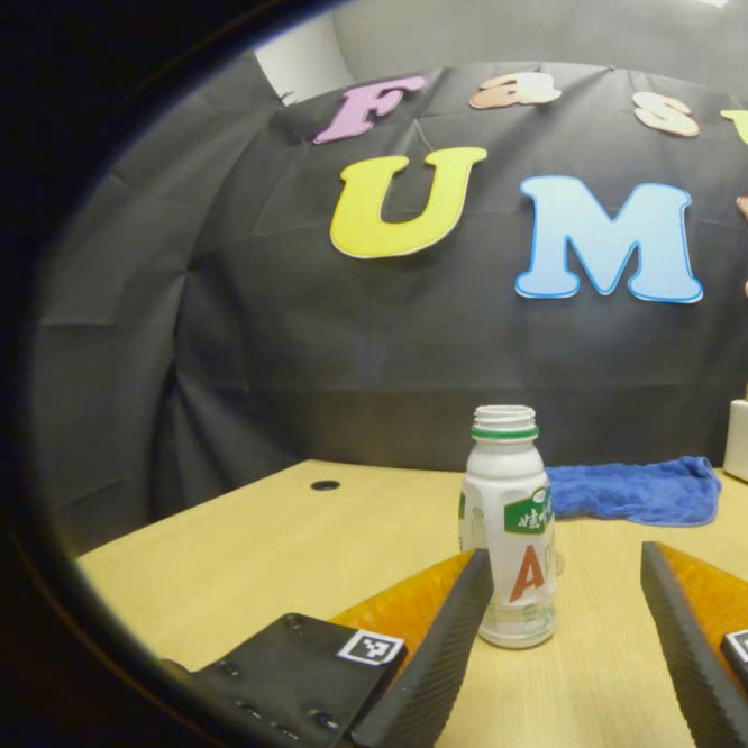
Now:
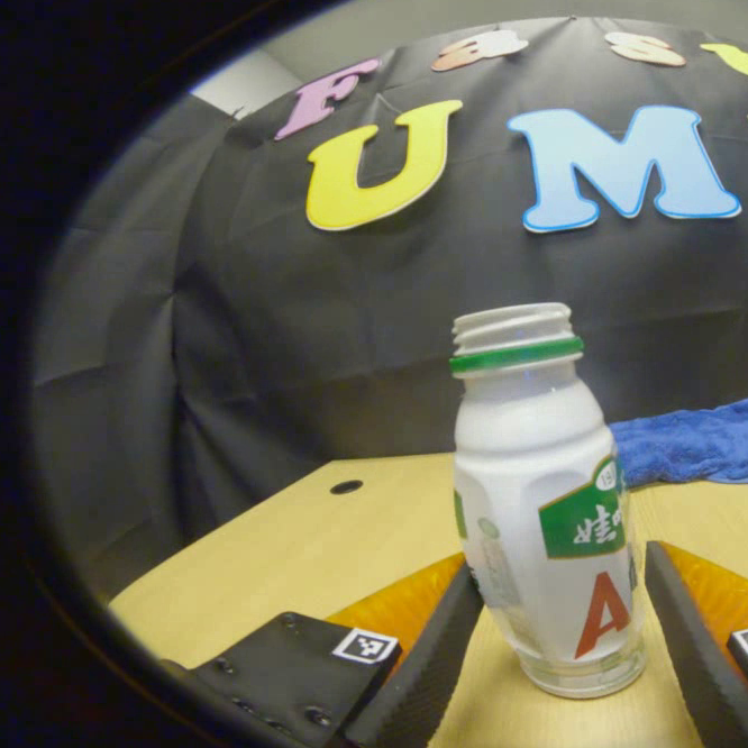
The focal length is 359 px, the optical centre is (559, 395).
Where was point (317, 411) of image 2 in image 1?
[304, 414]
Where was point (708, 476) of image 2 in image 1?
[626, 517]
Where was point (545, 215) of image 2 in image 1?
[534, 281]
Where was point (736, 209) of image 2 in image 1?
[698, 295]
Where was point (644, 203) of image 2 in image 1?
[619, 283]
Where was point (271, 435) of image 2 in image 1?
[255, 426]
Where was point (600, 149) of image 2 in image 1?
[593, 225]
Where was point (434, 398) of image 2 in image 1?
[414, 423]
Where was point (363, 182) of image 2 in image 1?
[386, 215]
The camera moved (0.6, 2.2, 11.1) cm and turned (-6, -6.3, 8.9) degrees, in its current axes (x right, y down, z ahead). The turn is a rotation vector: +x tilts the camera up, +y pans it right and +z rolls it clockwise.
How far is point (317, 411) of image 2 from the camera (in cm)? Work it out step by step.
In image 1: (304, 414)
Lens distortion: too large to triangulate
Estimated depth ≈ 58.8 cm
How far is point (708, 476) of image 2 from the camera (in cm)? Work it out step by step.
In image 1: (626, 517)
Lens distortion: too large to triangulate
Estimated depth ≈ 36.6 cm
